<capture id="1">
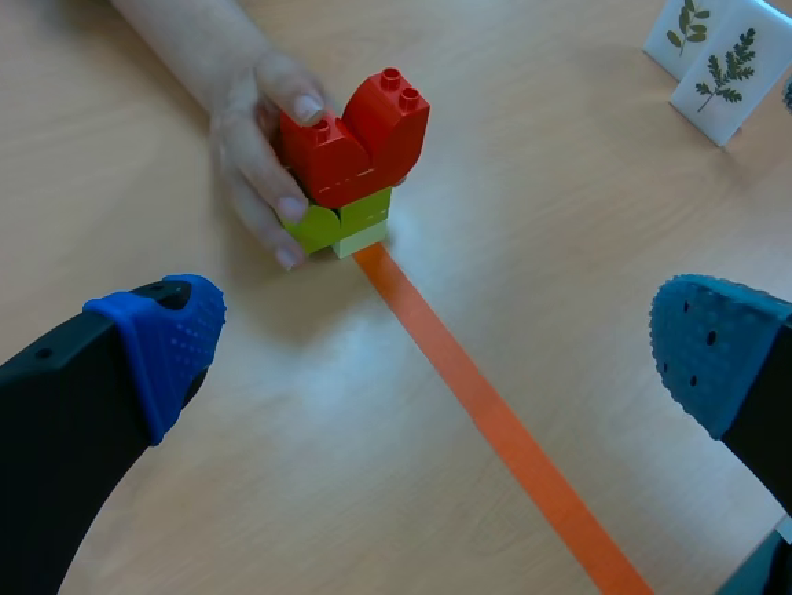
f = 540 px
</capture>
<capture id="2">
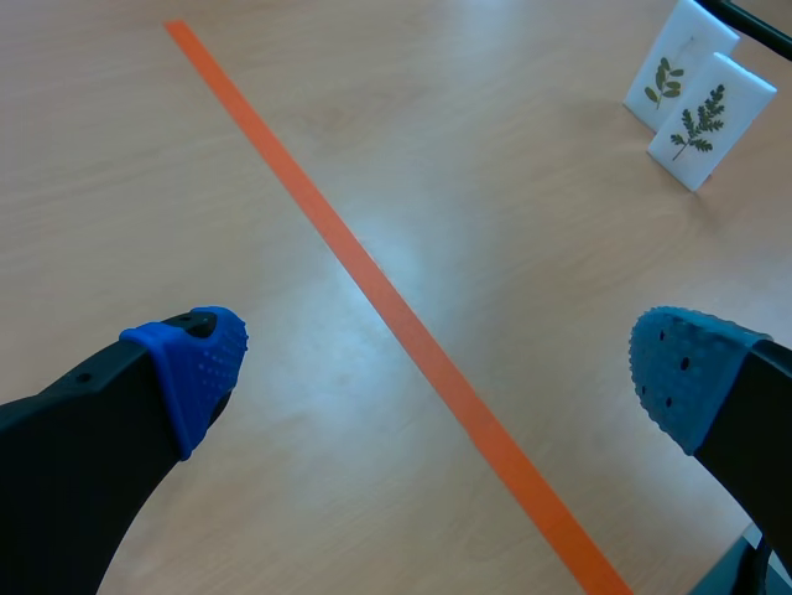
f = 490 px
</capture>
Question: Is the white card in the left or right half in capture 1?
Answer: Right

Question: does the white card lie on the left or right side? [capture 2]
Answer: Right

